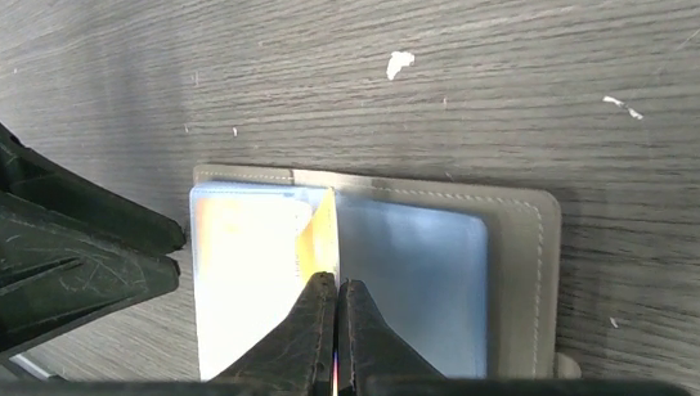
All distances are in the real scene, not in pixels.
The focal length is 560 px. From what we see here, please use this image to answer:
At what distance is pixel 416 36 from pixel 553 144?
0.052 metres

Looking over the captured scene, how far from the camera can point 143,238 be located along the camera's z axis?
0.241m

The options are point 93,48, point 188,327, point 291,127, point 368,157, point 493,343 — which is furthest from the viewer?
point 93,48

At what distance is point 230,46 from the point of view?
0.219 metres

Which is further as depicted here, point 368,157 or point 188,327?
point 188,327

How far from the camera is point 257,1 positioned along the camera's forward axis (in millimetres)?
206

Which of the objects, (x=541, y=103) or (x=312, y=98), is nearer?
(x=541, y=103)

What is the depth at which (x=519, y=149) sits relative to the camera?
0.145 meters

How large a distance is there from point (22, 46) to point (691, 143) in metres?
0.381

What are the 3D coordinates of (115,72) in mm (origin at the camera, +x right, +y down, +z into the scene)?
(-118, -63, 283)

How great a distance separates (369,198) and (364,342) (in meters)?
0.083

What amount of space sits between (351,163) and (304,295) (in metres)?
0.065

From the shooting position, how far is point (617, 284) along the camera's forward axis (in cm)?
13.2

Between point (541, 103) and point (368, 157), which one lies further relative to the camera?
point (368, 157)

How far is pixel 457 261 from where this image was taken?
153 millimetres

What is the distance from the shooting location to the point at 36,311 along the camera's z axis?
204 millimetres

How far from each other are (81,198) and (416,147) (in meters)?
0.149

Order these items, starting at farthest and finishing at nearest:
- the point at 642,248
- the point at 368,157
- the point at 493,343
1. the point at 368,157
2. the point at 493,343
3. the point at 642,248

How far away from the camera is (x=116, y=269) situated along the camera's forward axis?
0.210 meters

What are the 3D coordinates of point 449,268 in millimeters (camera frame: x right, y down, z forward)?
(28, 20, 155)

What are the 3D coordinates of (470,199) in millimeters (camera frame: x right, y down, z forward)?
(33, 1, 155)

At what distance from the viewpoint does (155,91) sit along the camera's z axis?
26.0 cm

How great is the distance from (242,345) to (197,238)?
46 mm
